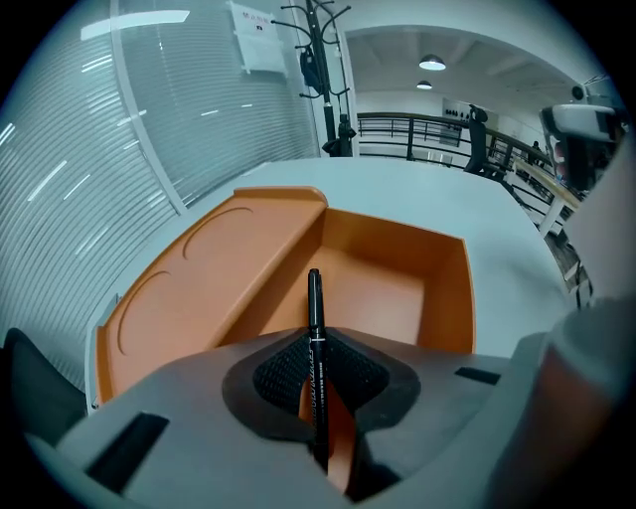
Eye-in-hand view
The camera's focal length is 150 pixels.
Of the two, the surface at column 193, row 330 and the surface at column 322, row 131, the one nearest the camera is the surface at column 193, row 330.
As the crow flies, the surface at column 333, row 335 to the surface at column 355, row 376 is 2.9 centimeters.
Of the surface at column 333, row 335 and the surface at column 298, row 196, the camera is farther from the surface at column 298, row 196.
